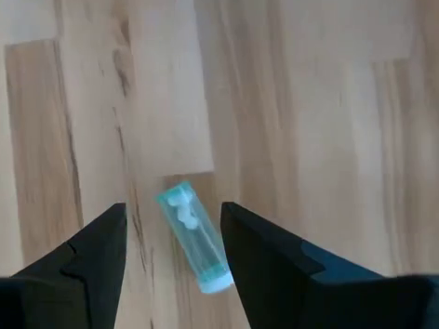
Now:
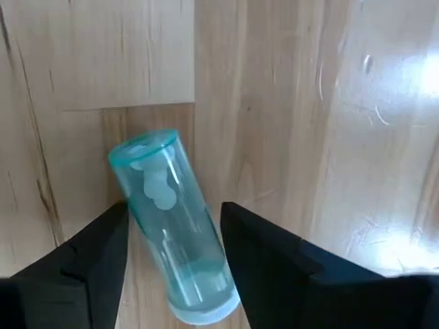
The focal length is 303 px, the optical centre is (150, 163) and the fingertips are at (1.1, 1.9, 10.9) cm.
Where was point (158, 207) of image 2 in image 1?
[186, 227]
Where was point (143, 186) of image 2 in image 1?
[177, 215]
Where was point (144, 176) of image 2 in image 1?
[177, 209]
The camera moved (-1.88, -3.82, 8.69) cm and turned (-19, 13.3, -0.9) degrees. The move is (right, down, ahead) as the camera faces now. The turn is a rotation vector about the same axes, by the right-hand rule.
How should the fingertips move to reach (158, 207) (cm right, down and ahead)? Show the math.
Match in image 1: (186, 227)
Lens distortion: small
Corrected for the turn = (186, 227) rotated by (19, -13.3, 0.9) degrees = (114, 125)
Disparity in y = 125 − 207 = -82 px
Pixels from centre = 125 − 163 = -38 px
Depth = (focal length × move down − pixels from centre × move ahead) ÷ disparity = (303 × (-3.82) − (-38) × 8.69) ÷ (-82) = (-1157.46 − (-330.22)) ÷ (-82) = -827.24 ÷ (-82) = 10.1 cm
Right of the camera = (x − centre x) × depth ÷ focal length = (158 − 150) × 10.1 ÷ 303 = 0.3 cm
Down from the camera = (y − centre y) × depth ÷ focal length = (207 − 163) × 10.1 ÷ 303 = 1.5 cm
Offset = (right, down, depth) − fingertips = (0.3, 1.5, 10.1) − (1.1, 1.9, 10.9) = (-0.8, -0.4, -0.8) cm
Would closing now pinch that exact spot? yes
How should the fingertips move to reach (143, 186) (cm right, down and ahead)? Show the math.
Match in image 1: (177, 215)
Lens distortion: small
Corrected for the turn = (177, 215) rotated by (19, -13.3, 0.9) degrees = (106, 113)
Disparity in y = 113 − 186 = -73 px
Pixels from centre = 113 − 163 = -50 px
Depth = (focal length × move down − pixels from centre × move ahead) ÷ disparity = (303 × (-3.82) − (-50) × 8.69) ÷ (-73) = (-1157.46 − (-434.5)) ÷ (-73) = -722.96 ÷ (-73) = 9.9 cm
Right of the camera = (x − centre x) × depth ÷ focal length = (143 − 150) × 9.9 ÷ 303 = -0.2 cm
Down from the camera = (y − centre y) × depth ÷ focal length = (186 − 163) × 9.9 ÷ 303 = 0.8 cm
Offset = (right, down, depth) − fingertips = (-0.2, 0.8, 9.9) − (1.1, 1.9, 10.9) = (-1.3, -1.1, -1.0) cm
Would closing now pinch that exact spot? maybe
